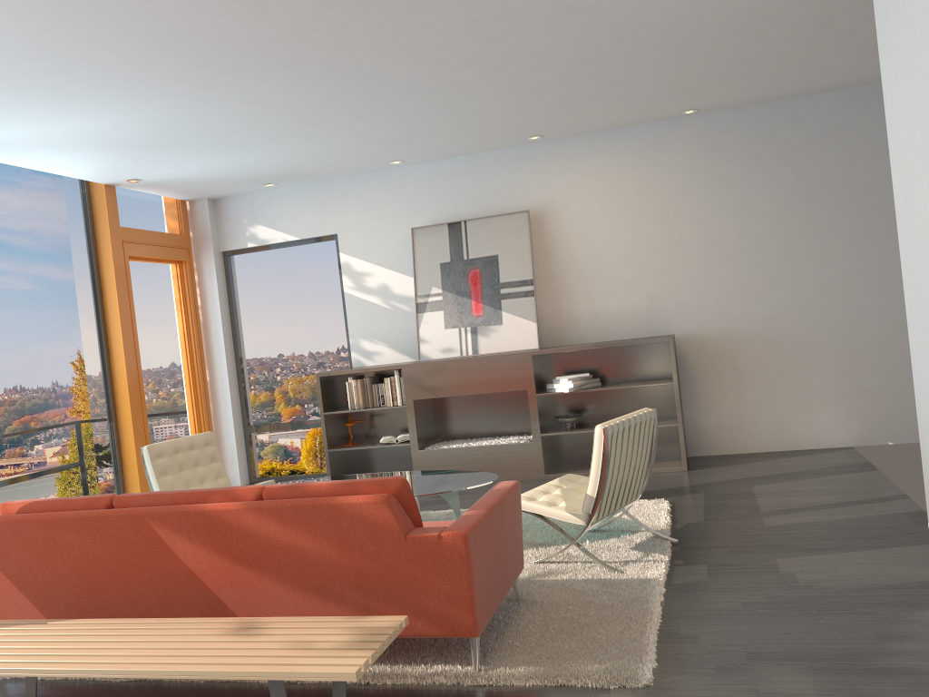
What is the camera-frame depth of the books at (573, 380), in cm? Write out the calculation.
Opposite edges: (553, 380), (593, 378)
Real span across the line of sight ≈ 36.6 cm
Span in the image = √((593 - 553)² + (380 - 378)²) = 40 px
Focal length ≈ 800 px
Distance from the camera = focal length × real span / span in the image = 800 × 36.6 / 40 = 732.0 cm
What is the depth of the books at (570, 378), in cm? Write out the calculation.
Opposite edges: (552, 380), (591, 375)
Real span across the line of sight ≈ 35.8 cm
Span in the image = √((591 - 552)² + (380 - 375)²) = 39 px
Distance from the camera = focal length × real span / span in the image = 800 × 35.8 / 39 = 734.4 cm
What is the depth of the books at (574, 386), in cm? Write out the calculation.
Opposite edges: (546, 386), (601, 384)
Real span across the line of sight ≈ 50.2 cm
Span in the image = √((601 - 546)² + (386 - 384)²) = 55 px
Distance from the camera = focal length × real span / span in the image = 800 × 50.2 / 55 = 730.2 cm
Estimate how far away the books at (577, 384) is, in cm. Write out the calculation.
Opposite edges: (546, 389), (600, 381)
Real span across the line of sight ≈ 50.4 cm
Span in the image = √((600 - 546)² + (389 - 381)²) = 55 px
Distance from the camera = focal length × real span / span in the image = 800 × 50.4 / 55 = 733.1 cm
